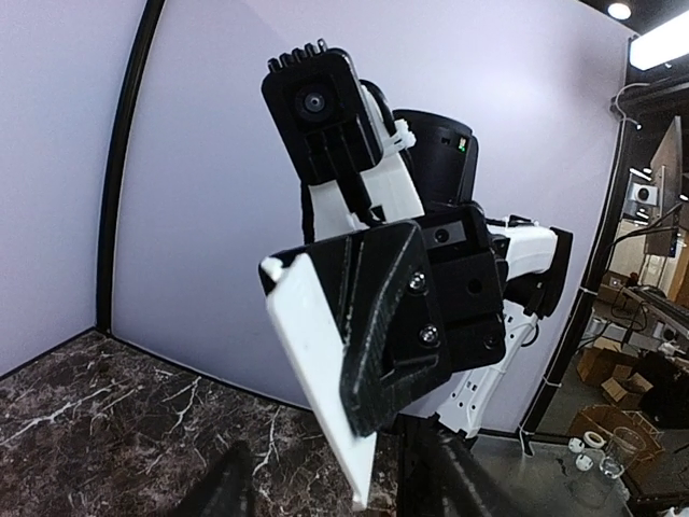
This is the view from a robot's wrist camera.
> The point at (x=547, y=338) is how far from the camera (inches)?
Roughly 25.4 inches from the viewpoint.
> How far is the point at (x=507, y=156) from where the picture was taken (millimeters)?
The depth is 595 millimeters.
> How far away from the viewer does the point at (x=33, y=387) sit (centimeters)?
47.4 centimeters from the camera.
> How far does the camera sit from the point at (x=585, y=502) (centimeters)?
Close to 48.3 centimeters.
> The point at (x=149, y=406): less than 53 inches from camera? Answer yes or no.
yes
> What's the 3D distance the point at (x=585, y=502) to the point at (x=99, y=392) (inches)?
About 36.4 inches.
